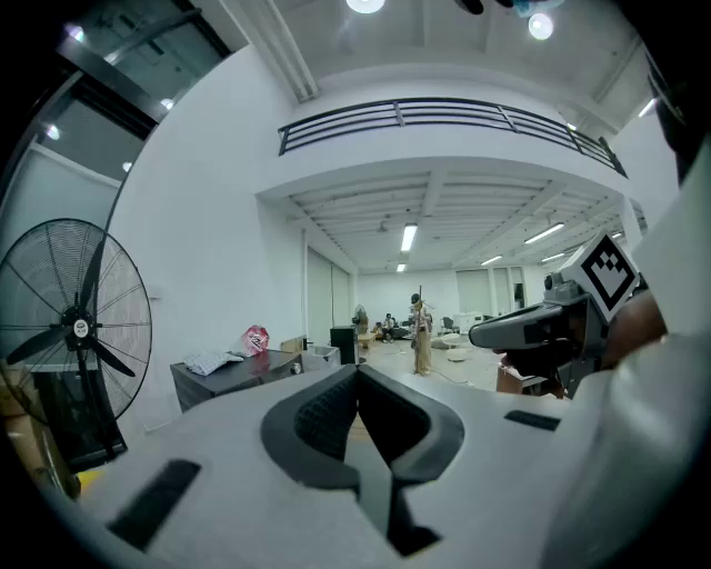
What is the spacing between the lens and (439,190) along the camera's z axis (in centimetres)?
189.1

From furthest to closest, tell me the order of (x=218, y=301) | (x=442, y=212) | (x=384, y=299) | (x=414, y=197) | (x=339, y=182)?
1. (x=384, y=299)
2. (x=442, y=212)
3. (x=414, y=197)
4. (x=339, y=182)
5. (x=218, y=301)

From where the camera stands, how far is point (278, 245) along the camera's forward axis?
6.796 ft

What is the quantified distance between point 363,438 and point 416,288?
5.65 metres

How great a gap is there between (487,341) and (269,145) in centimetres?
285.5

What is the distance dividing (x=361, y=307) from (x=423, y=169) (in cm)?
343.3

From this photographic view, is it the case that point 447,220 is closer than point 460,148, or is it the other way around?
point 460,148

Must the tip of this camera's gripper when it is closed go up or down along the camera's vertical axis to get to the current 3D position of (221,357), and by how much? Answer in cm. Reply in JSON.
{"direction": "down", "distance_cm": 32.6}

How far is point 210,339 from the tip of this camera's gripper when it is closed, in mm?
1537

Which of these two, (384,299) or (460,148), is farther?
(384,299)

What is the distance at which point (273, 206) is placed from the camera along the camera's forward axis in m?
1.97

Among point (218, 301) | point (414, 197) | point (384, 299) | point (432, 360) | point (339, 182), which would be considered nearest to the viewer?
point (218, 301)

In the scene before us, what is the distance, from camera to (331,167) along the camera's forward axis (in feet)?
4.67

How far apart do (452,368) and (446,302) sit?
3.51m

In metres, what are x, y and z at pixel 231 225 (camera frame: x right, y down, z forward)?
(-1.159, -0.542, 1.321)

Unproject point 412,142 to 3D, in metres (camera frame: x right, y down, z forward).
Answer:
(0.545, -1.325, 1.265)

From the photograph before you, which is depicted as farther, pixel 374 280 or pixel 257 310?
pixel 374 280

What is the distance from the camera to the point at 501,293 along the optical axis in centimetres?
552.8

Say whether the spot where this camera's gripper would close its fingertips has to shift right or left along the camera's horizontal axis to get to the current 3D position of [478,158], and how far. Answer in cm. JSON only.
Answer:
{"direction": "right", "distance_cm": 115.3}

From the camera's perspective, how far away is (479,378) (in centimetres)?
228.8

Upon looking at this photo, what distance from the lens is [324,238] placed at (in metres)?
3.47

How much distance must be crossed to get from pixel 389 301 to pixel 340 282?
222.0 centimetres

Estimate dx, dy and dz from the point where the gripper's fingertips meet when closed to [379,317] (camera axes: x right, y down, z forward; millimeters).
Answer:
(927, 1281, 6193)

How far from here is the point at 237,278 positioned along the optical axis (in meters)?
1.39

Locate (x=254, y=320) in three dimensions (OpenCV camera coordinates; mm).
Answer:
(-1040, 396, 1569)

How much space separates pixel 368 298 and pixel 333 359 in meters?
4.38

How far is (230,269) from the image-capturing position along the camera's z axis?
131.8 centimetres
